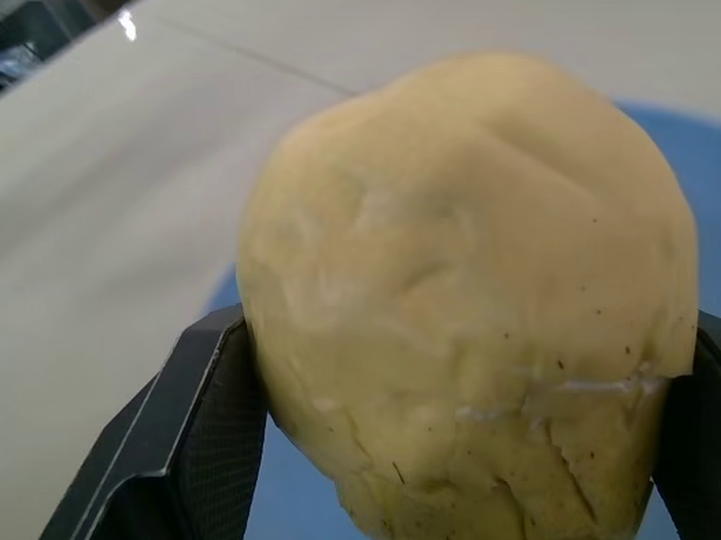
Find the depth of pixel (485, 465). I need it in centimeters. Approximately 6.1 centimeters.
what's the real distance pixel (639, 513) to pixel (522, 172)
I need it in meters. Around 0.049 meters, point to point.
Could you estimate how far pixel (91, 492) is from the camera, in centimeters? It's 5.6 centimeters away.
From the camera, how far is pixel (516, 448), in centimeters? The camera is 6.0 centimeters from pixel (516, 448).
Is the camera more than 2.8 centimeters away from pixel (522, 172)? Yes.
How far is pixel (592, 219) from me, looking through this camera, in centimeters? Roughly 6.0 centimeters.
